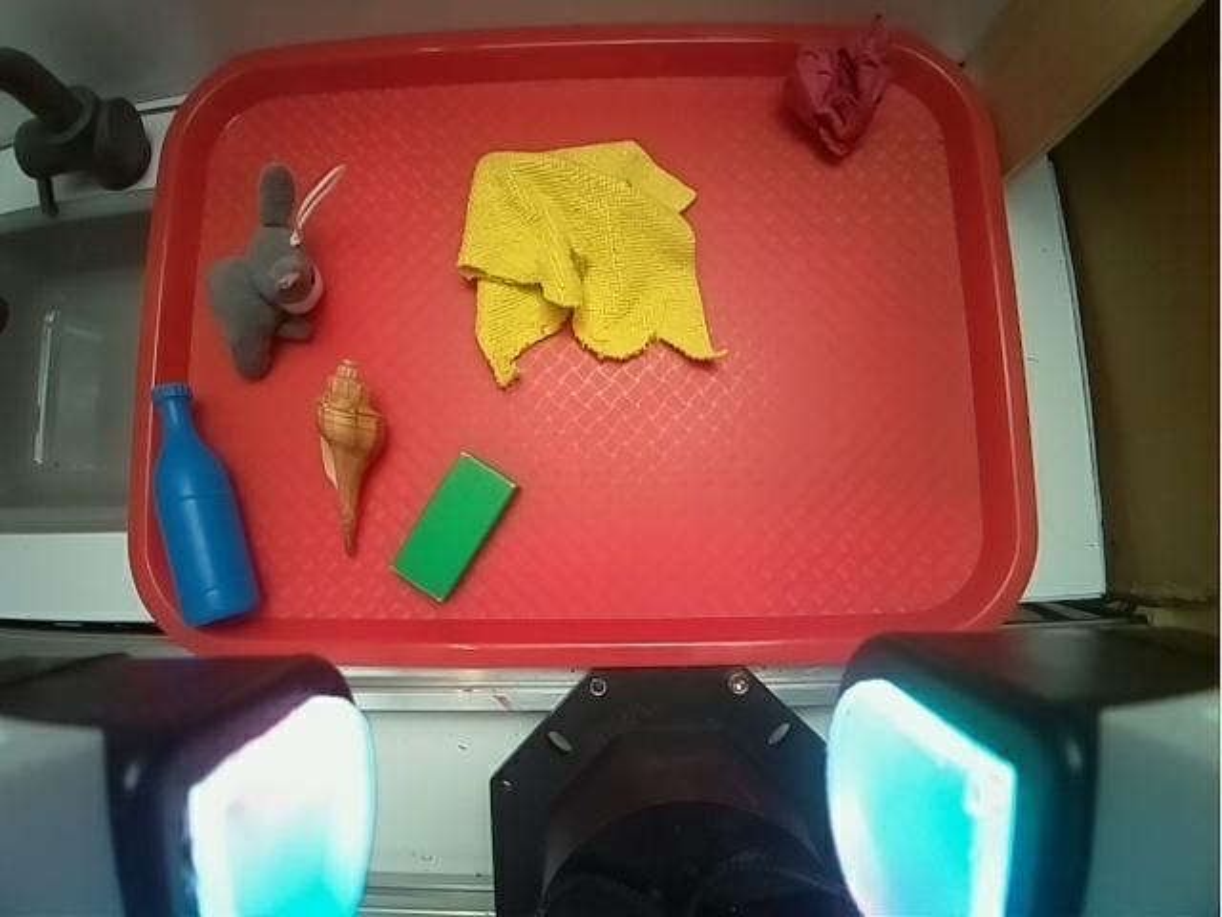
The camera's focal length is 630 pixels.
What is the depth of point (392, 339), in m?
0.305
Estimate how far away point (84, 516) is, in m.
0.306
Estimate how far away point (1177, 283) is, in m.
0.247
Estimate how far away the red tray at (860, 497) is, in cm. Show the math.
Physical size ≈ 42.4 cm
Opposite edges: (142, 349), (1020, 342)
Size in the image = √((1020 - 142)² + (349 - 342)²) = 878 px
Depth = focal length · physical size / size in the image = 630 · 42.4 / 878 = 30.4 cm
